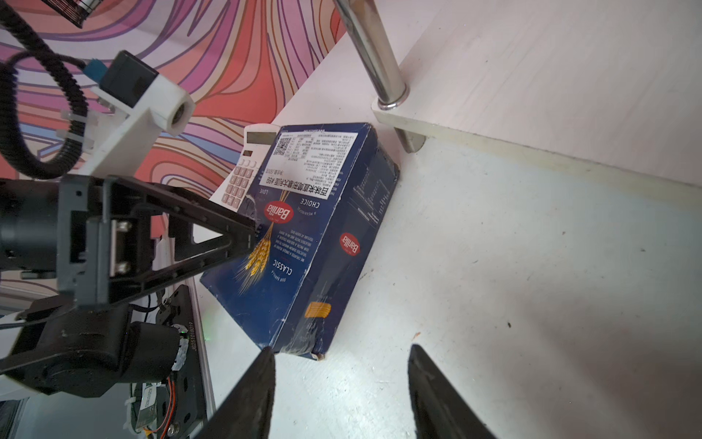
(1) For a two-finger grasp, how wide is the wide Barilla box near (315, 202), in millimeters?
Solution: ~148 mm
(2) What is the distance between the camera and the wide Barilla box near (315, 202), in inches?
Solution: ~8.6 in
